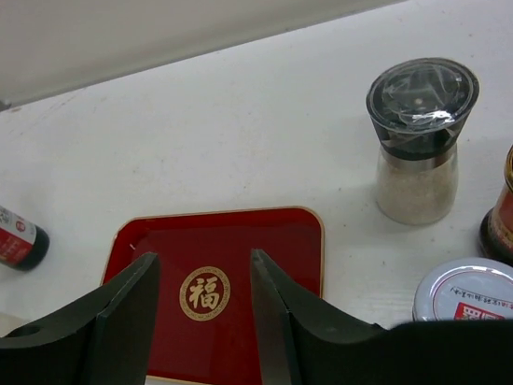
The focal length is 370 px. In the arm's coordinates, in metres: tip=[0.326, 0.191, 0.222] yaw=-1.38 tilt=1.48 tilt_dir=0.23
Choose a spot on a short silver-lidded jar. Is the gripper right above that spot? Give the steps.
Short silver-lidded jar: pixel (465, 291)
Going straight down, the gripper lands at: (312, 359)
Error right in the image ≈ 0.105 m
Error up in the image ≈ 0.006 m
Image right, in the arm's axes = (cos(yaw), sin(yaw)) = (cos(-1.38), sin(-1.38)) = (0.190, -0.982)
Image up, in the arm's axes = (-sin(yaw), cos(yaw)) = (0.982, 0.190)
Move = error right × image right + error up × image up = 0.105 × (0.190, -0.982) + 0.006 × (0.982, 0.190) = (0.026, -0.102) m
Goal = tip + move = (0.326, 0.191) + (0.026, -0.102) = (0.352, 0.089) m
Length of the move = √(0.026² + (-0.102)²) = 0.105 m
Lined up (within 0.02 m)? 0.105 ≥ 0.02, so no
